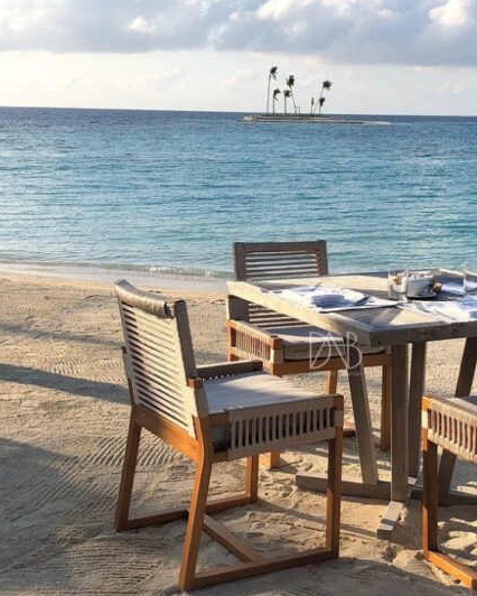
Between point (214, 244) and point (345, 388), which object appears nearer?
point (345, 388)

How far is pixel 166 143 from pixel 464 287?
5600 cm

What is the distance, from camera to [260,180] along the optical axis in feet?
111

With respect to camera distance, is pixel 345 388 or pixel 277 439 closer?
pixel 277 439

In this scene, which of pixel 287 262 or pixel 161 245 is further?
pixel 161 245

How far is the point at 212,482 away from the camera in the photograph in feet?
14.6

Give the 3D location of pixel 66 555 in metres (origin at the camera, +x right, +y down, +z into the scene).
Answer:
(-0.63, 0.94, 3.64)

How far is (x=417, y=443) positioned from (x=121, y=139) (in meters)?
61.7

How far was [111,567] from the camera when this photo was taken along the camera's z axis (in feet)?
11.6

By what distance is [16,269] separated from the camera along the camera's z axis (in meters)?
13.9

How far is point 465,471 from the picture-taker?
4708mm

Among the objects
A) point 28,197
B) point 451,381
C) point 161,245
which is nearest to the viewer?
point 451,381

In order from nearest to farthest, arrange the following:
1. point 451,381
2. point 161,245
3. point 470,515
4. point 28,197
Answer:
point 470,515 < point 451,381 < point 161,245 < point 28,197

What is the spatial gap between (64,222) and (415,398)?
56.8 feet

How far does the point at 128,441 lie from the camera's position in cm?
382

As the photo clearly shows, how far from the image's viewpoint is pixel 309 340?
14.6 ft

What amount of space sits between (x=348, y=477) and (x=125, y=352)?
50.7 inches

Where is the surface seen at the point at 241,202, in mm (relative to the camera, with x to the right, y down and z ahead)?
(80, -2613, 26236)

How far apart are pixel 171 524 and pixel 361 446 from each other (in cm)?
90

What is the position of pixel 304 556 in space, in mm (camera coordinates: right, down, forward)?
(242, 944, 3587)

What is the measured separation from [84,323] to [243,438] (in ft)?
15.9

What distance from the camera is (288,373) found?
443cm

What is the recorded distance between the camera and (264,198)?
2761cm
